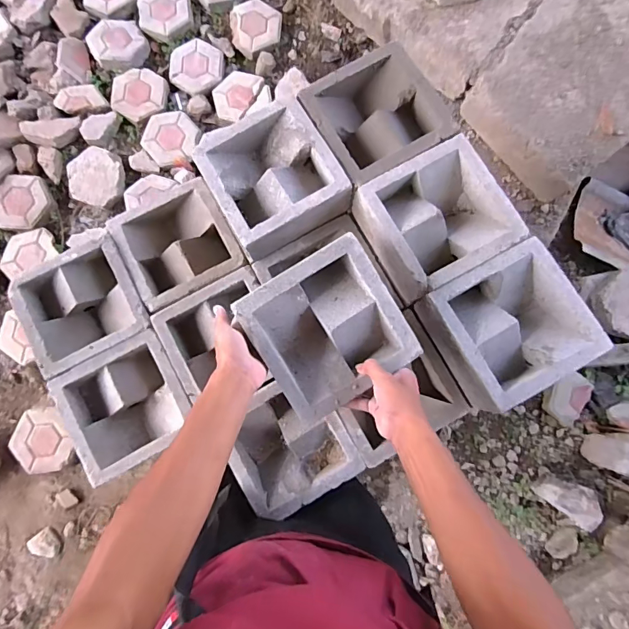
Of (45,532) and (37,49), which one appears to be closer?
(45,532)

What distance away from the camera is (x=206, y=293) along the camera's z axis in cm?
73.8

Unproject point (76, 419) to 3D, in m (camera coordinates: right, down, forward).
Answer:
(-0.403, 0.176, 0.698)

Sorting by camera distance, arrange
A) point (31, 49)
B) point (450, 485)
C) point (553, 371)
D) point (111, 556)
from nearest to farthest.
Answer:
point (111, 556)
point (450, 485)
point (553, 371)
point (31, 49)

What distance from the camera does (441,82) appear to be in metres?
1.331

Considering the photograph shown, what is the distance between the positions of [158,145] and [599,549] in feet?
6.150

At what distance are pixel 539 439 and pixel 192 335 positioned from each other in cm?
116.5

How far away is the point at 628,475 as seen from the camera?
1275mm

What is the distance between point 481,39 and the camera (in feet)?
4.097

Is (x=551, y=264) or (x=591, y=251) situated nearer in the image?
(x=551, y=264)

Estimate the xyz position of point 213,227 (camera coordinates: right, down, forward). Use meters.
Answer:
(-0.192, -0.166, 0.775)

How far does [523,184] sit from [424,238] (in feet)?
2.904

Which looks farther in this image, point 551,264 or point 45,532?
point 45,532

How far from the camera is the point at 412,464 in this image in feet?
1.661

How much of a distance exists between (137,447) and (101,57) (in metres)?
1.523

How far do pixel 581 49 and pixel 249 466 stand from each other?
4.762ft

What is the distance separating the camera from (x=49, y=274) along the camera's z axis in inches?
28.85

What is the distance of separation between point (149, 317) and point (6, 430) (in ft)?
3.273

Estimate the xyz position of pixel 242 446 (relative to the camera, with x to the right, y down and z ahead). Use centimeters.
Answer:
(-12.7, 23.0, 73.5)

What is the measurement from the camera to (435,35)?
129.4 centimetres

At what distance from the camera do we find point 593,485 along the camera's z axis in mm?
1308

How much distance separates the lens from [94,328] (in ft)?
2.584

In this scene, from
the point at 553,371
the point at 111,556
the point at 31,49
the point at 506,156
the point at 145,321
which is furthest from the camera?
the point at 31,49
